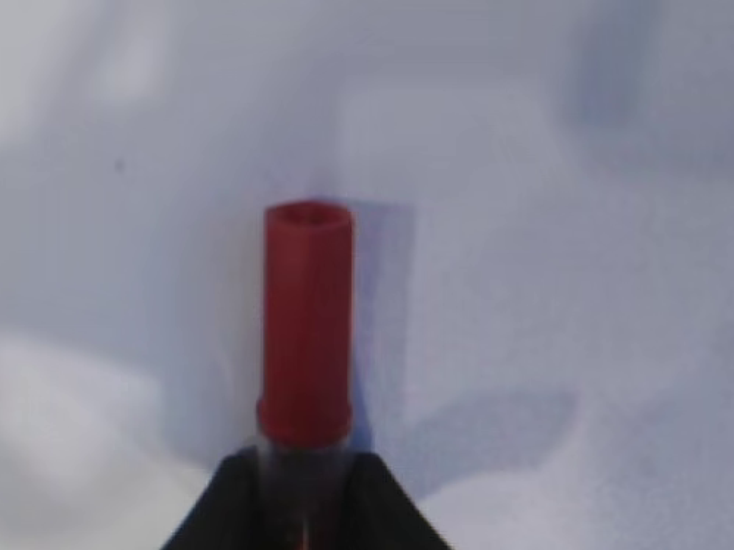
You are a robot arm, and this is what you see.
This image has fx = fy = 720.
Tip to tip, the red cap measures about 3.5 cm.
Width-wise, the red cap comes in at 1.2 cm.
